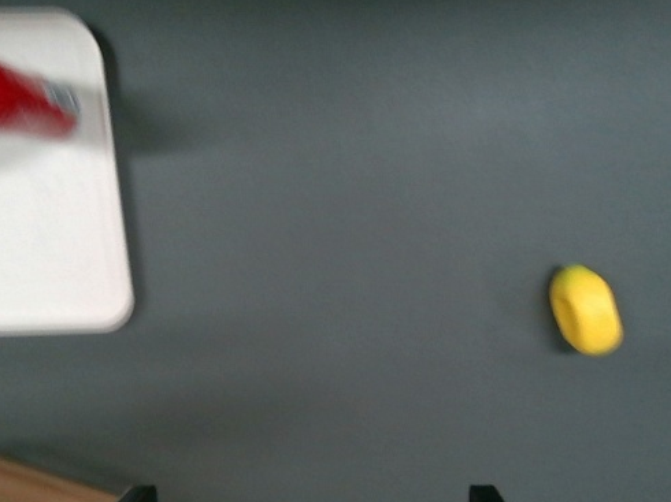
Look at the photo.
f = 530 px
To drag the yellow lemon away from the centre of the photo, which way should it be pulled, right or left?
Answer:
Right.
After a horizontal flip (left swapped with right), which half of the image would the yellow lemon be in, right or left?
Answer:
Left.
